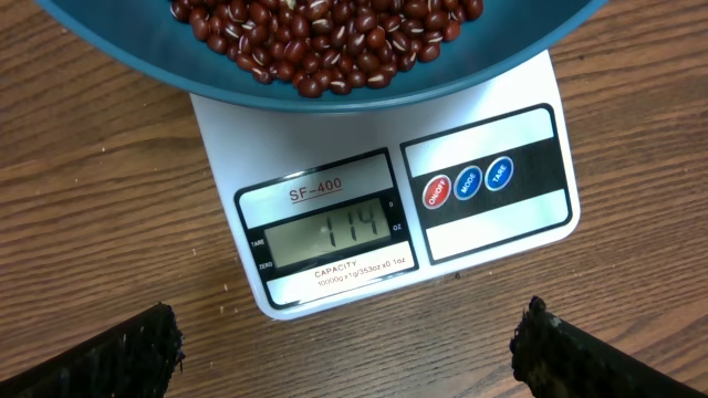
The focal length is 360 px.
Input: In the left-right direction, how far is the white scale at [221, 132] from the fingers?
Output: Left 5.5 centimeters
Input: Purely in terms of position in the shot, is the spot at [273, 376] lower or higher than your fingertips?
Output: Lower
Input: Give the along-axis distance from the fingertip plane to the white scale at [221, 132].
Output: Roughly 7.6 centimeters
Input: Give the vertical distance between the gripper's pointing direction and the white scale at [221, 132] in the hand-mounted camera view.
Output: Up 3.2 centimeters
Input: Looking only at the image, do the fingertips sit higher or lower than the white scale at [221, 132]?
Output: Lower
